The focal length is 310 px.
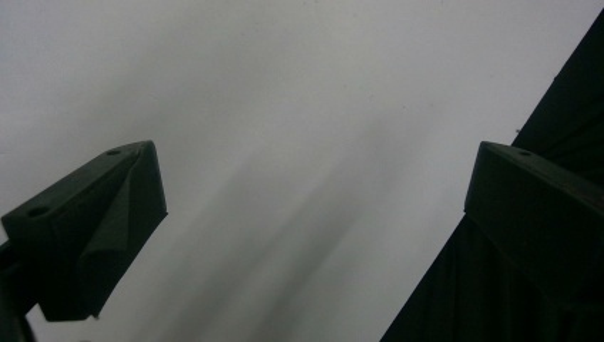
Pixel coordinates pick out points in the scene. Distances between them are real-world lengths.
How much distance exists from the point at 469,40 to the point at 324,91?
8.1cm

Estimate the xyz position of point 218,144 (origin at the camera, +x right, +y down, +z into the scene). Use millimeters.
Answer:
(-35, -11, 129)

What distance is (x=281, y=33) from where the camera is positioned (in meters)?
0.136

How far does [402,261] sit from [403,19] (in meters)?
0.115

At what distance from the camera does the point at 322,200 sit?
0.448ft

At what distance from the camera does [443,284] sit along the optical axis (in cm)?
14.8

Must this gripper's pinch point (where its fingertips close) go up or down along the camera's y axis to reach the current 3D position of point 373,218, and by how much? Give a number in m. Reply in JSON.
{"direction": "down", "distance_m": 0.026}

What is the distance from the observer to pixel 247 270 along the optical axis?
129 mm

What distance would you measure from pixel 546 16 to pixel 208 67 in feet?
0.577

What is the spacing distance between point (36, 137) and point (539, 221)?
0.164 m

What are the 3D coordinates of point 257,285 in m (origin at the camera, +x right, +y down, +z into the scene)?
(-0.019, 0.048, 0.130)

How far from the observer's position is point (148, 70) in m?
0.126

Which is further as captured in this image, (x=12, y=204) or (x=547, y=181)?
(x=12, y=204)

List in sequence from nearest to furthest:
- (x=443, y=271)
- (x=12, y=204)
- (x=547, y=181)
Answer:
1. (x=547, y=181)
2. (x=12, y=204)
3. (x=443, y=271)

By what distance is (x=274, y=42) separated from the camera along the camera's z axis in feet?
0.445

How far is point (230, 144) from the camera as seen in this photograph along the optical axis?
13.0cm

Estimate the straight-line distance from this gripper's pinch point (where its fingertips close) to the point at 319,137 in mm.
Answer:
32

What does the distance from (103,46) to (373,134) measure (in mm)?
119

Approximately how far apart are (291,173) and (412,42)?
86mm

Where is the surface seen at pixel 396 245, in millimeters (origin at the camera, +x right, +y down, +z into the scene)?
(43, 34, 142)

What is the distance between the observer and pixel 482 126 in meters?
0.153

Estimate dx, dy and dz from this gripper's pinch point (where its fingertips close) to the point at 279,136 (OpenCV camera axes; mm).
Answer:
(-14, -11, 27)

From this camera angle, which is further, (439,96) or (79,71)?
(439,96)

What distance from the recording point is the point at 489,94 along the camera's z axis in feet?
0.507

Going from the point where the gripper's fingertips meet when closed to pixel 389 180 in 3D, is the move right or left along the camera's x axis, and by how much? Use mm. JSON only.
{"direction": "right", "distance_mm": 36}

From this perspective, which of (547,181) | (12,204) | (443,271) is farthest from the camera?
(443,271)

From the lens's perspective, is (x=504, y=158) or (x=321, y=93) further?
(x=321, y=93)
